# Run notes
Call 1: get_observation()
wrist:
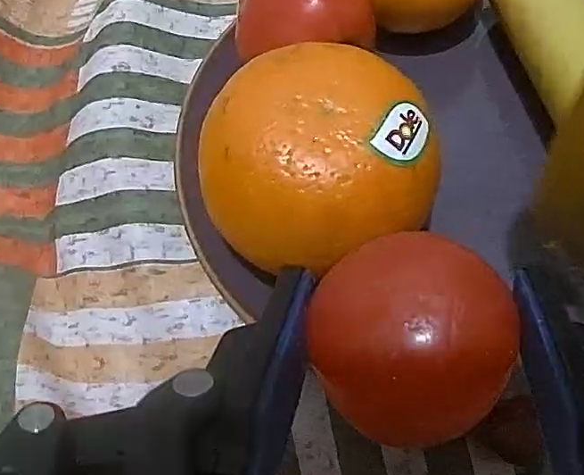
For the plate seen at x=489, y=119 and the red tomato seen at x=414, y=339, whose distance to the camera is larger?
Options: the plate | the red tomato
the plate

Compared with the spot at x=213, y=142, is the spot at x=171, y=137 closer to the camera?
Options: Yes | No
No

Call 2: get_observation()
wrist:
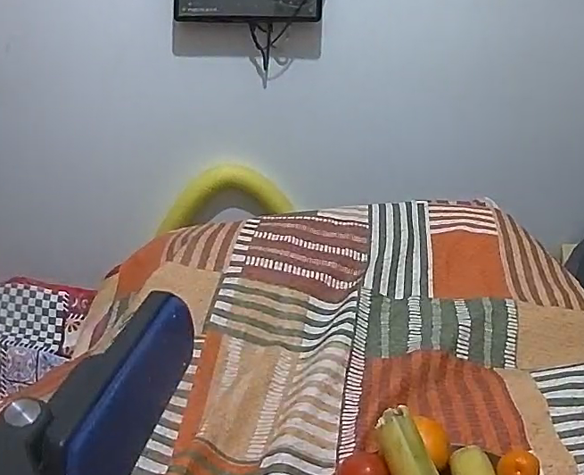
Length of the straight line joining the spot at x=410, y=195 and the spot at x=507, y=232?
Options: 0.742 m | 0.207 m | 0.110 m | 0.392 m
0.742 m

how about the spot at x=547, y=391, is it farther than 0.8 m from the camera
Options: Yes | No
No

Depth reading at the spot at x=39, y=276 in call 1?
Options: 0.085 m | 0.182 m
0.182 m

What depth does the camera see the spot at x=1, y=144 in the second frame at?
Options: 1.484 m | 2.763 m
1.484 m

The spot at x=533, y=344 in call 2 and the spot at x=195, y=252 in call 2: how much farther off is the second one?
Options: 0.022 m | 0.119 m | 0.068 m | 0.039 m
0.119 m

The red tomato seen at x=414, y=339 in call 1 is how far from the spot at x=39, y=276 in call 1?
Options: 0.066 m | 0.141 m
0.141 m

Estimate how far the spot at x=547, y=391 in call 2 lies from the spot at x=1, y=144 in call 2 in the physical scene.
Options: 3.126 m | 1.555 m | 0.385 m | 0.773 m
1.555 m

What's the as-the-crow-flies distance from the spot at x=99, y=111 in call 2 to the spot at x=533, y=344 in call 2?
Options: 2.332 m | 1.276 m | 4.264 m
1.276 m

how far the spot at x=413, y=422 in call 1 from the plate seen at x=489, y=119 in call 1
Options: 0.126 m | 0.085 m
0.126 m

